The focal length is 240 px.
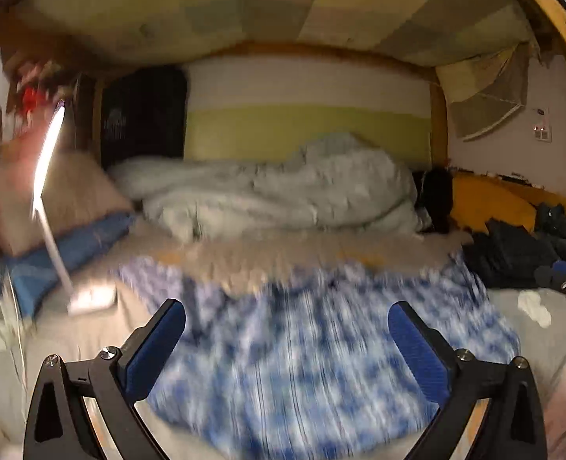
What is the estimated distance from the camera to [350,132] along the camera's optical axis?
118.2cm

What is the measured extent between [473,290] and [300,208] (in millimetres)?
616

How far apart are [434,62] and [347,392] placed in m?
1.531

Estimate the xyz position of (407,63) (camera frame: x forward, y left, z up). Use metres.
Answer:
(1.035, -0.732, 0.984)

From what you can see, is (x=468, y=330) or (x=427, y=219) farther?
(x=427, y=219)

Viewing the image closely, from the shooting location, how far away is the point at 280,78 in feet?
3.511

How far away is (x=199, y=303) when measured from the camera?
44.2cm

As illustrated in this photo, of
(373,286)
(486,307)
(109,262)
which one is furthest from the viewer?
(109,262)

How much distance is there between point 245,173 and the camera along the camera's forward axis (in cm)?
96.7

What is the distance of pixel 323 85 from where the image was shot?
1096 mm

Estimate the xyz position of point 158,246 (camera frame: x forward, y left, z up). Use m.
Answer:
(0.758, 0.430, -0.057)

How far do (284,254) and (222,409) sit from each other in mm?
522

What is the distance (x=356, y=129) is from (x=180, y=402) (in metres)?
1.325

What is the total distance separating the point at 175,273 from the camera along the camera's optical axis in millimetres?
544

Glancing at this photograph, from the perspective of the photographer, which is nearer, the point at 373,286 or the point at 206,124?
the point at 373,286

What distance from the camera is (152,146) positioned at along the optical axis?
1038 mm

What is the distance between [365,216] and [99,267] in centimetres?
92.9

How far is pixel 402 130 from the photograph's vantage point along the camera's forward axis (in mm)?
1199

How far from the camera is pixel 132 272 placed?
1.767 ft

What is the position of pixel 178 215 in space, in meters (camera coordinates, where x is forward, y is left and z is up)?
(0.802, 0.371, 0.053)

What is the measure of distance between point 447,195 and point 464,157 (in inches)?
15.27

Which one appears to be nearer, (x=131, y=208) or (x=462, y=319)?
(x=462, y=319)

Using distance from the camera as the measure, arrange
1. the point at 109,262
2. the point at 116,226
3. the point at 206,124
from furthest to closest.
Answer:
the point at 206,124
the point at 116,226
the point at 109,262
